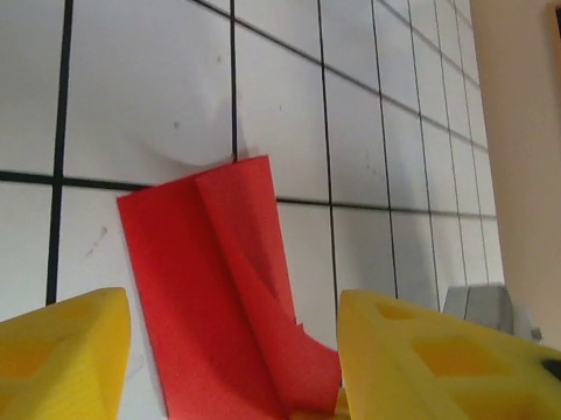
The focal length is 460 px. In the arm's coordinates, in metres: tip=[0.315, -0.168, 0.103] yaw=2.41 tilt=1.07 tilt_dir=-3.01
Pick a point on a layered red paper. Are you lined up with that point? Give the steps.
Layered red paper: pixel (236, 357)
Spot straight below the gripper: (19, 295)
Error right in the image ≈ 0.110 m
Error up in the image ≈ -0.033 m
Image right, in the arm's axes = (cos(yaw), sin(yaw)) = (cos(2.41), sin(2.41)) = (-0.744, 0.668)
Image up, in the arm's axes = (-sin(yaw), cos(yaw)) = (-0.668, -0.744)
Move = error right × image right + error up × image up = 0.110 × (-0.744, 0.668) + (-0.033) × (-0.668, -0.744) = (-0.060, 0.098) m
New position = tip + move = (0.315, -0.168) + (-0.060, 0.098) = (0.255, -0.070) m
Distance to move = √((-0.060)² + 0.098²) = 0.115 m
Lined up (within 0.02 m)? 0.115 ≥ 0.02, so no
